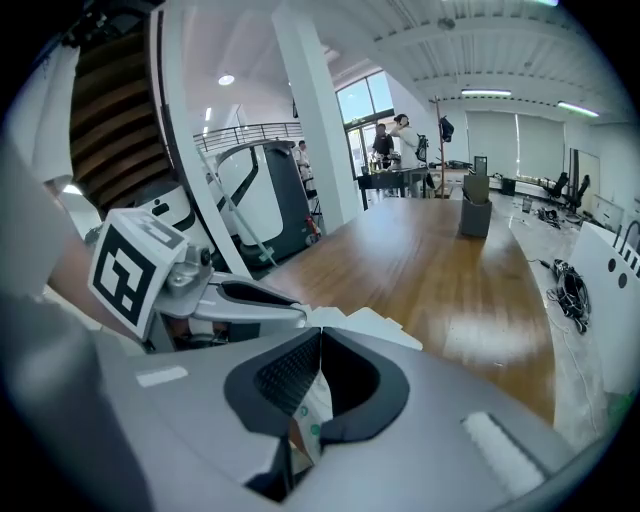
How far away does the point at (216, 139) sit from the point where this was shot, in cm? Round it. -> Roughly 431cm from the viewpoint.
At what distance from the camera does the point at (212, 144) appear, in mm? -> 4298mm, roughly.
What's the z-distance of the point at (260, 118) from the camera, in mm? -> 4881mm, roughly.
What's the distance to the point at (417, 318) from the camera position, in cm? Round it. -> Maybe 19cm.
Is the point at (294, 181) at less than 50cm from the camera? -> no
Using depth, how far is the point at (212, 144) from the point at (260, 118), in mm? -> Just about 2306mm.
